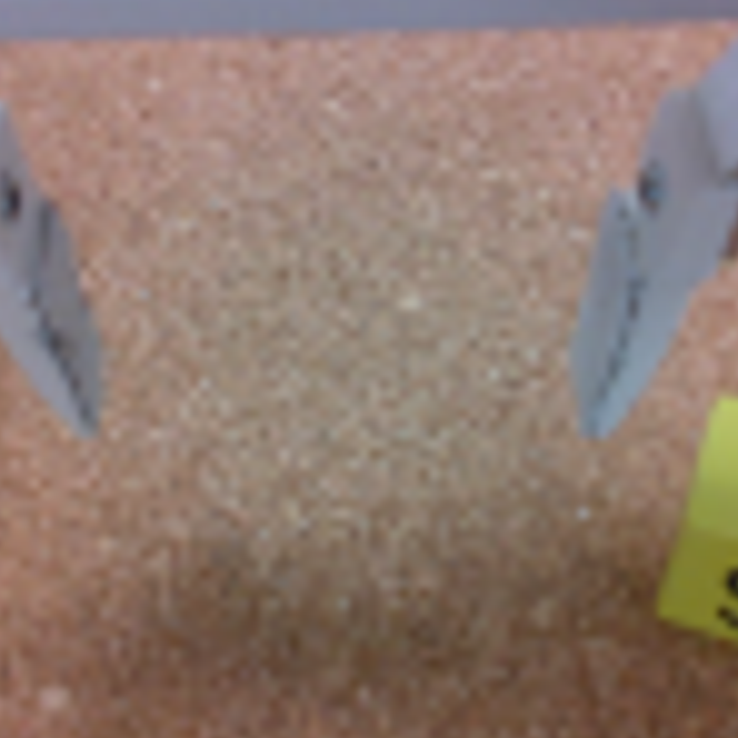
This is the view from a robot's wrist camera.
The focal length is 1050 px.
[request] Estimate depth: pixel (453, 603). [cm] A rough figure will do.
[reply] Roughly 22 cm from the viewpoint.
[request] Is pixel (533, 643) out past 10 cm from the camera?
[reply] yes
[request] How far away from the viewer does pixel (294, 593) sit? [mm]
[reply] The depth is 226 mm.
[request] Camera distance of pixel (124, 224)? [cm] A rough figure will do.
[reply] 31 cm or so.
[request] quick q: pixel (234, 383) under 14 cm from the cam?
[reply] no
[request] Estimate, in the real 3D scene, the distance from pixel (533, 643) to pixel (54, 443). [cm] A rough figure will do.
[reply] Somewhere around 12 cm.
